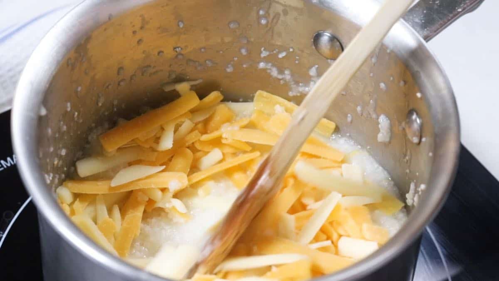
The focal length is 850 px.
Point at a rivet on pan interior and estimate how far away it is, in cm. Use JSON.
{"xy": [413, 126], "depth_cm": 33.5}
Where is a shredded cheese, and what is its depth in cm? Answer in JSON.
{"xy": [127, 187], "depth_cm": 35.3}
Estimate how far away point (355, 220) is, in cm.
34.9
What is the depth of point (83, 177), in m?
0.362
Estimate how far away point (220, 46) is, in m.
0.373
